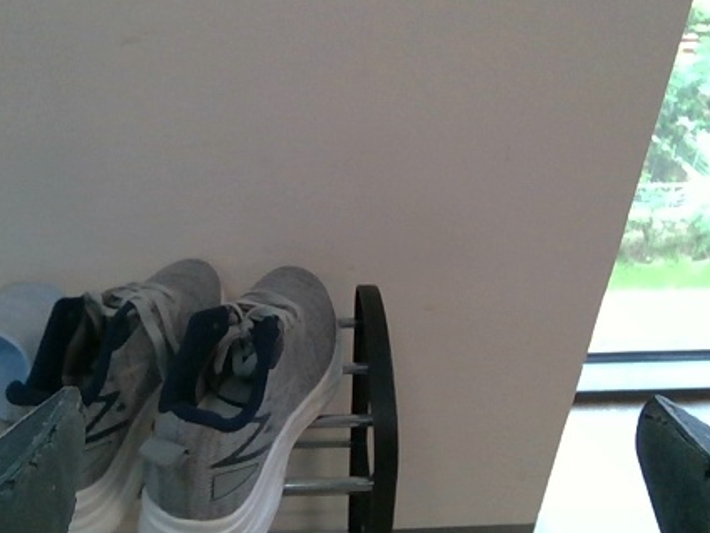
1. Which of the two, the surface at (684, 503) or the surface at (361, 94), is further from the camera?
The surface at (361, 94)
2. Please tell me whether the surface at (184, 401) or the surface at (550, 388) is farther from the camera.
The surface at (550, 388)
3. Compute the depth of the surface at (60, 236) in camera coordinates.
58.0 cm
4. I'd like the distance from the camera to the surface at (410, 194).
59.0 cm
